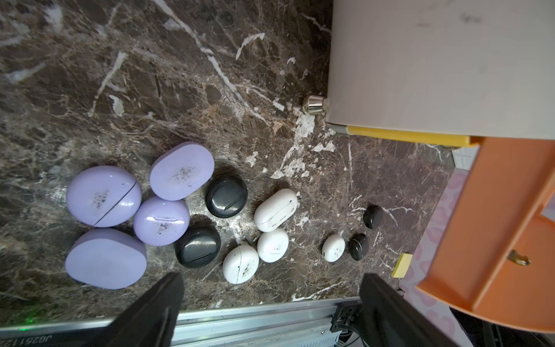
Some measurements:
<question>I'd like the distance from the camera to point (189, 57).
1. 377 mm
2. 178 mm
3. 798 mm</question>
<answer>2.</answer>
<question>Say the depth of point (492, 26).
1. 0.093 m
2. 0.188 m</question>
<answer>1.</answer>
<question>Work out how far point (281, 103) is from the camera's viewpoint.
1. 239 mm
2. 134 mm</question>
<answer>1.</answer>
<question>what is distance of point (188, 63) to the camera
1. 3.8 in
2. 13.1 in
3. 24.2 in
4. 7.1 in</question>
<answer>4.</answer>
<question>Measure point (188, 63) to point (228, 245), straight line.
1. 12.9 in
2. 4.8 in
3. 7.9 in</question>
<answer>3.</answer>
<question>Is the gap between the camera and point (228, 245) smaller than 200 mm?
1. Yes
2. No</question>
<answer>2.</answer>
